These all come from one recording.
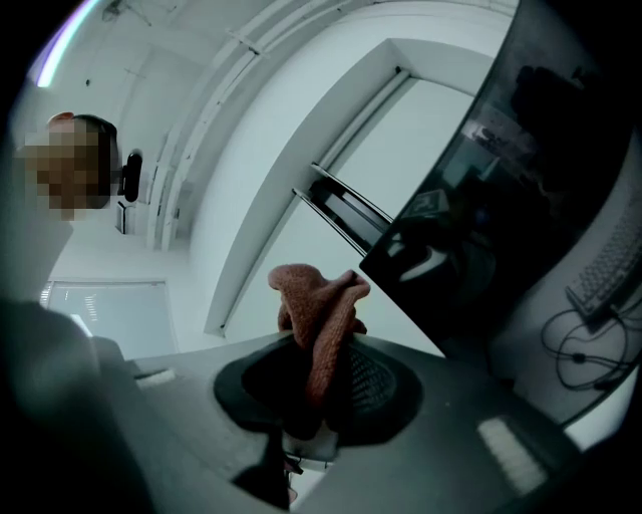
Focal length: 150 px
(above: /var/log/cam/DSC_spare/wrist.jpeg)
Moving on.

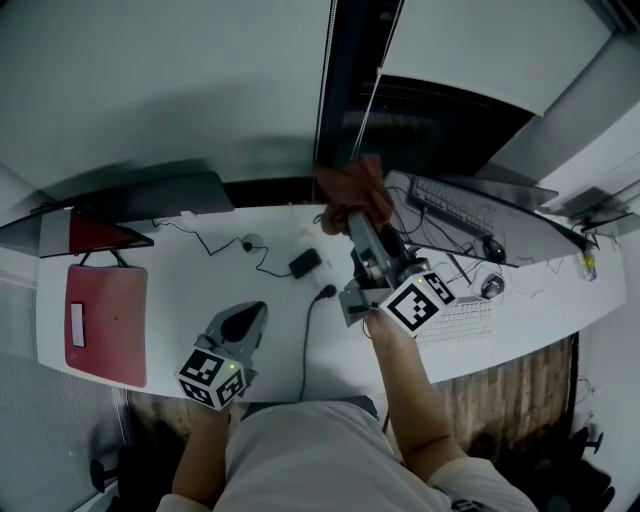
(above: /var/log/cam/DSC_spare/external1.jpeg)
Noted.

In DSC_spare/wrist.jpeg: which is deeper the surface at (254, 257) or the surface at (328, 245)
The surface at (254, 257)
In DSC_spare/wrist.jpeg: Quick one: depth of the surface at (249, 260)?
819 mm
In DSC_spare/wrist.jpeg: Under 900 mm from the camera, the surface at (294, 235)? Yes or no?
Yes
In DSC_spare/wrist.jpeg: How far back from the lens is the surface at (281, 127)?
542 mm
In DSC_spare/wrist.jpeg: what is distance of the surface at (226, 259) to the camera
718 mm
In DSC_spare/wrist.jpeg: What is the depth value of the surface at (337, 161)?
614 mm
